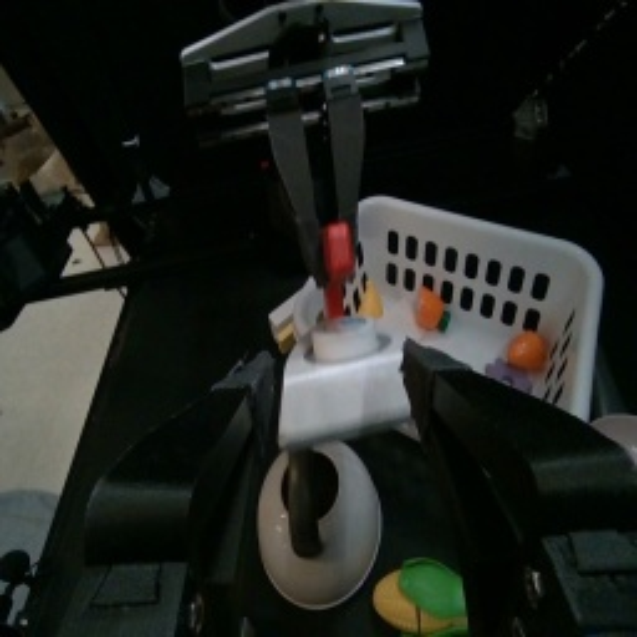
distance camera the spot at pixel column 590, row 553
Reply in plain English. Around 2.7 inches.
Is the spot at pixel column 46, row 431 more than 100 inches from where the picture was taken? nope
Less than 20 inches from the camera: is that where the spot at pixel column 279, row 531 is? yep
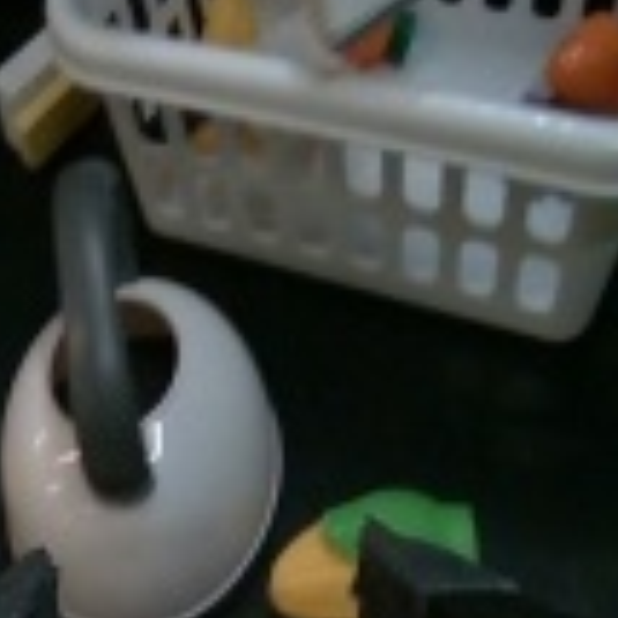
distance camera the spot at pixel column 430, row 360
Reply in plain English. Around 17.3 inches.
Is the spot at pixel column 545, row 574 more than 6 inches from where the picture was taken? yep
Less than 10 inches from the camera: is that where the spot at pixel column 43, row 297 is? nope
